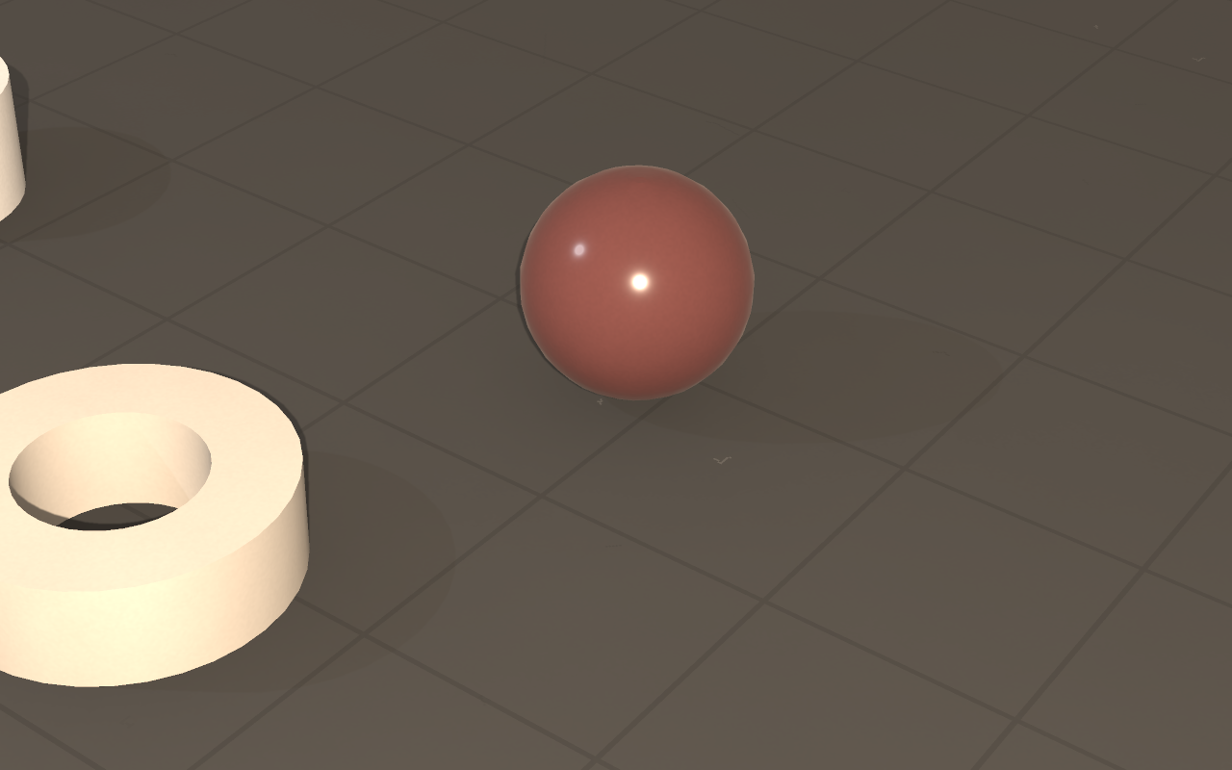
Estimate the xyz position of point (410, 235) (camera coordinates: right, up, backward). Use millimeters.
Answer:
(-43, 31, -444)

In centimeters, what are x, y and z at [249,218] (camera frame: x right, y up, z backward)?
(-7.7, 3.5, -44.8)

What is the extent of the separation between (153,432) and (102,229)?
98mm

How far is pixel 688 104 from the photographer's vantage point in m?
0.497

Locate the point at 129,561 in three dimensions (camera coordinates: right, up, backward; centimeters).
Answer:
(-7.4, -2.7, -32.4)

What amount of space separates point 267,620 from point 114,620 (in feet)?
0.089

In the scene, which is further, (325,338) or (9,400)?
(325,338)

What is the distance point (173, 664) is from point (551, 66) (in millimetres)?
223

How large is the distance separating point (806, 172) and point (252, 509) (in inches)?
7.10

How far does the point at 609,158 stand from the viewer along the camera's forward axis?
1.555 feet

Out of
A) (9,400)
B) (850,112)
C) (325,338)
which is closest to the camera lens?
(9,400)

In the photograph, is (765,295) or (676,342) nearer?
(676,342)

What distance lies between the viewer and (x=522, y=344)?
1.349 feet

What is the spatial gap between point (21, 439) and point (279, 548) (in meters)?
0.049

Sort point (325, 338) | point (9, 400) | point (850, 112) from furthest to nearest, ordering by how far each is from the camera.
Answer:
point (850, 112) → point (325, 338) → point (9, 400)

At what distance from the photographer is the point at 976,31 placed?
0.533 metres

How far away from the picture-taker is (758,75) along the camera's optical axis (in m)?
0.510

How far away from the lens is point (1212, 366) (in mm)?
410

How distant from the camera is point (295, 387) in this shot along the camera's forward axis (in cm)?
39.7

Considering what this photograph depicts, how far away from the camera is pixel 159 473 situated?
0.363 m

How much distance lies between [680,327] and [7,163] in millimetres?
159

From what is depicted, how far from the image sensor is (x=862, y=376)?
40.4 cm
